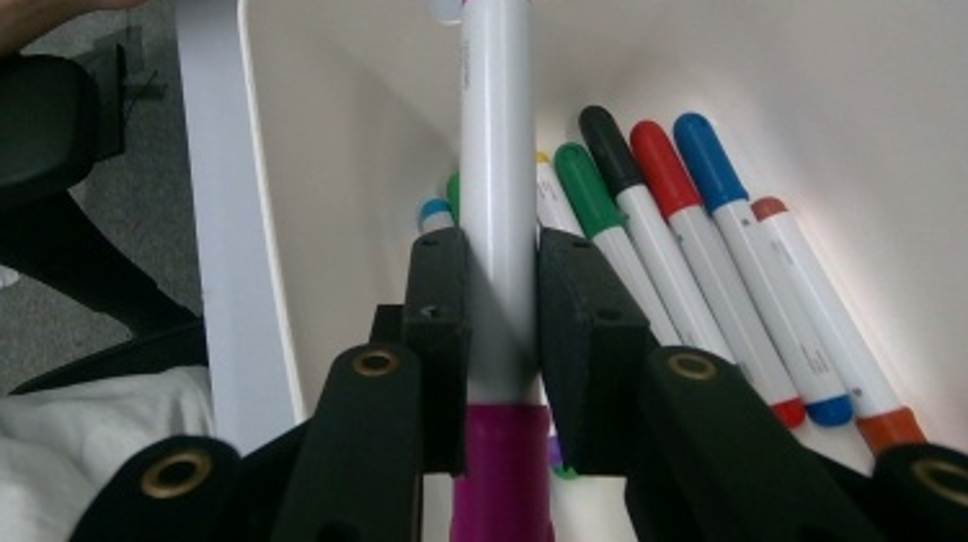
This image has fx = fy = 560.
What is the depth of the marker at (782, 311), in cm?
21.5
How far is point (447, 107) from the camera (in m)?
0.241
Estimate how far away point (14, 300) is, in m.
1.099
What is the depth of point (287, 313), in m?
0.107
